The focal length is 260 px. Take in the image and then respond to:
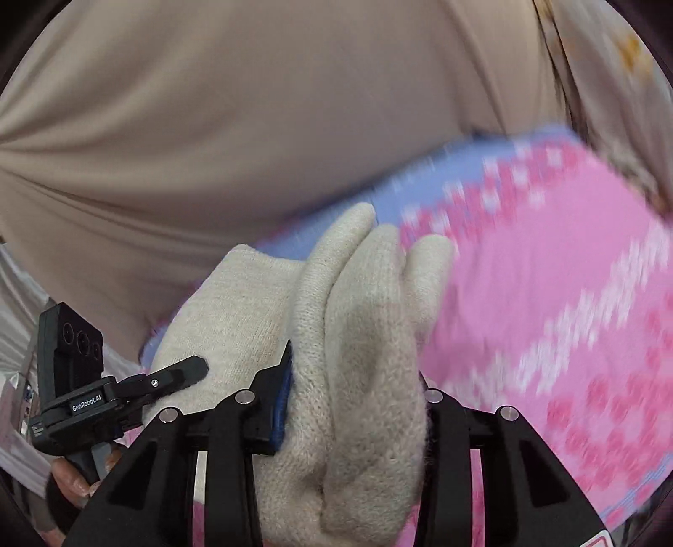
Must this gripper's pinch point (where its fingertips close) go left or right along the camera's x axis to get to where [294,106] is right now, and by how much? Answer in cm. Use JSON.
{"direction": "left", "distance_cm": 7.4}

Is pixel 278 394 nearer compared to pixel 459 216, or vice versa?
pixel 278 394

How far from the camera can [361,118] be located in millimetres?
398

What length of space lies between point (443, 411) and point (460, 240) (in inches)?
14.00

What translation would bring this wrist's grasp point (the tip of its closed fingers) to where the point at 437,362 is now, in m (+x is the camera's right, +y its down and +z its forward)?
(0.119, 0.059, 0.160)

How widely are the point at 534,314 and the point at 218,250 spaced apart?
2.381 ft

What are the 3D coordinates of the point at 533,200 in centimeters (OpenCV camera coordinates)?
(32.0, -13.5, 32.4)

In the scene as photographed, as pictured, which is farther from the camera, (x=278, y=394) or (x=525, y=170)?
(x=525, y=170)

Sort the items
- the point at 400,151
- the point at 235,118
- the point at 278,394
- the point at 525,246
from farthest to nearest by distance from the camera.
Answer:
the point at 400,151, the point at 235,118, the point at 525,246, the point at 278,394

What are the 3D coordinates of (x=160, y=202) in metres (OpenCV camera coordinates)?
(-0.404, -0.184, 0.479)

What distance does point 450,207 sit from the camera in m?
0.413

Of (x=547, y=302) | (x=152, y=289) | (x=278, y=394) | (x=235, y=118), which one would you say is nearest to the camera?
(x=278, y=394)

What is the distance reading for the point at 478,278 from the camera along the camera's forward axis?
320mm

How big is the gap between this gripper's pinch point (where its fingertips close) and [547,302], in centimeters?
28.1

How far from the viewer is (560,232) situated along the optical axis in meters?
0.273

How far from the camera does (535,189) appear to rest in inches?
12.92

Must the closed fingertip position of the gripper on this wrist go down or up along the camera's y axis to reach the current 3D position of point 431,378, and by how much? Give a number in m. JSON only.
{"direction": "down", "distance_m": 0.076}

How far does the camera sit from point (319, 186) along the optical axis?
528 millimetres

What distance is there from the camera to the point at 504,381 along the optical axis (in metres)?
0.231

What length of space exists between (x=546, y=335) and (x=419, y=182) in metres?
0.375

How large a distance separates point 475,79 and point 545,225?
0.953 feet

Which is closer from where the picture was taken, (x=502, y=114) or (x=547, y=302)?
(x=547, y=302)

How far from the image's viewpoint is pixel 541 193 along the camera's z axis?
12.55 inches

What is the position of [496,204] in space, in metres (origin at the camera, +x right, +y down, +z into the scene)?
(0.263, -0.131, 0.362)

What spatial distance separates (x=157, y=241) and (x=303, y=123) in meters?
0.506

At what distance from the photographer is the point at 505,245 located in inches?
12.62

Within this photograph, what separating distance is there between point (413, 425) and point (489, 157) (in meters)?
0.532
